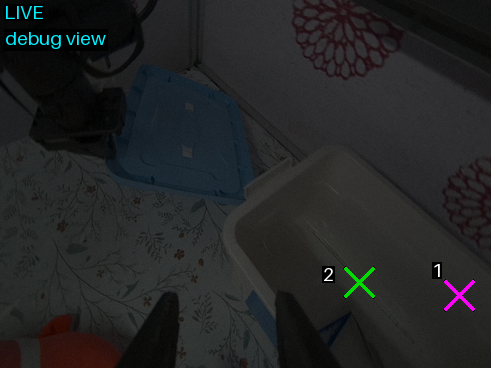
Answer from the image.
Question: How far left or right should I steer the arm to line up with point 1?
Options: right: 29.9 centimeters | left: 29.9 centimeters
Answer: right: 29.9 centimeters

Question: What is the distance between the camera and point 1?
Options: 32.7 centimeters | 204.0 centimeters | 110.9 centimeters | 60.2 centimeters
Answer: 32.7 centimeters

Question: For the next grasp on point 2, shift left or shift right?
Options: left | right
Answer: right

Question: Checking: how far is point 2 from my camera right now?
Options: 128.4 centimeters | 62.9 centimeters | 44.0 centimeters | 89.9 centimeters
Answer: 44.0 centimeters

